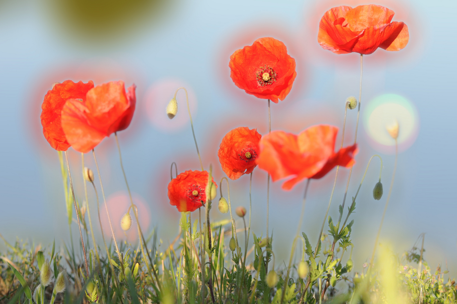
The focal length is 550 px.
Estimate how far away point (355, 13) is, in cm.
50.3
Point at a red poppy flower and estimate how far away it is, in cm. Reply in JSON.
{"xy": [303, 154], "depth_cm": 36.9}
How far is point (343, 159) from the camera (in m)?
0.389
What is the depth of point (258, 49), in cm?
51.2
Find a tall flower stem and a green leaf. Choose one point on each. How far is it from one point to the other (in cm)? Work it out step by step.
Tall flower stem: at (135, 209), depth ≈ 45.1 cm
Green leaf: at (22, 282), depth ≈ 45.7 cm
Offset across the image ≈ 11.4 cm
Depth offset = 45.7 - 45.1 = 0.6 cm
Distance = √(offset across the image² + depth offset²) = √(11.4² + 0.6²) = 11.4 cm
